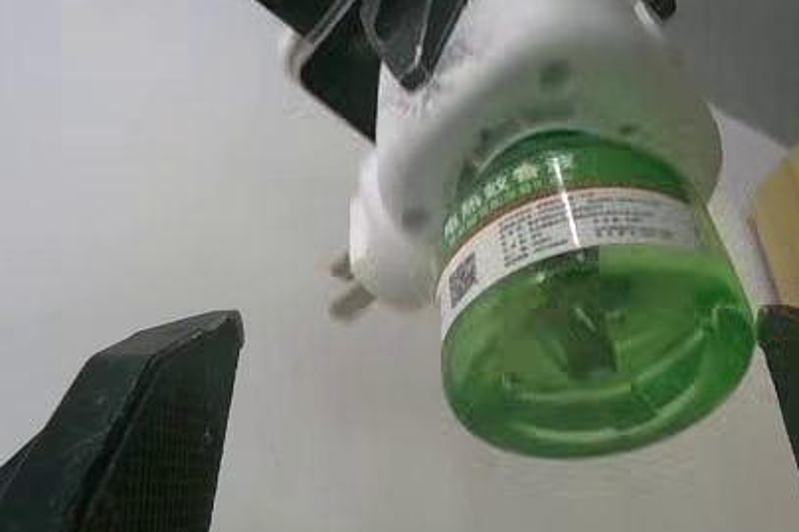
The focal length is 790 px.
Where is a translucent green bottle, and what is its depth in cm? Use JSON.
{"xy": [596, 317], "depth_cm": 10.5}
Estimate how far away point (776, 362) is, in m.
0.097
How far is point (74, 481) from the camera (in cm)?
6.3
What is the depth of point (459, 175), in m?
0.123
